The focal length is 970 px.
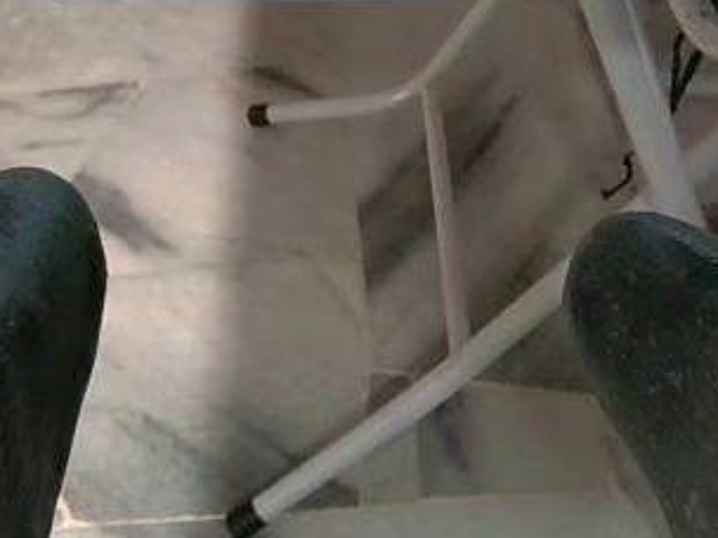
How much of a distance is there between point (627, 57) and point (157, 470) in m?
0.576

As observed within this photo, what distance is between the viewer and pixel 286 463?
86.8 cm

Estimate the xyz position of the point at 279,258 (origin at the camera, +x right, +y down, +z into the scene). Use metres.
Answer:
(-0.082, -0.011, 0.978)

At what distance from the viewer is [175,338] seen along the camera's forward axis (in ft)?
3.041

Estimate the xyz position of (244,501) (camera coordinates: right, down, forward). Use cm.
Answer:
(-9.9, 19.9, 83.0)

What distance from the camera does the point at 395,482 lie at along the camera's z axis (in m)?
0.865

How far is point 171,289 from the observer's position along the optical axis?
955 mm

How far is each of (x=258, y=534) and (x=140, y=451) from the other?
0.430ft

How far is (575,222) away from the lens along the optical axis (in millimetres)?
1020

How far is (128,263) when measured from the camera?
38.25 inches

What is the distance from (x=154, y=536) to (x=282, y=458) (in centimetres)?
12.9

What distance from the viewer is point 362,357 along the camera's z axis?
0.923 metres

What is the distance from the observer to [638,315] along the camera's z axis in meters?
0.097

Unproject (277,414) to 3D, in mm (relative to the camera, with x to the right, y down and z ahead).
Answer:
(-77, 133, 891)

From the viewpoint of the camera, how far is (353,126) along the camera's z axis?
1.081 meters
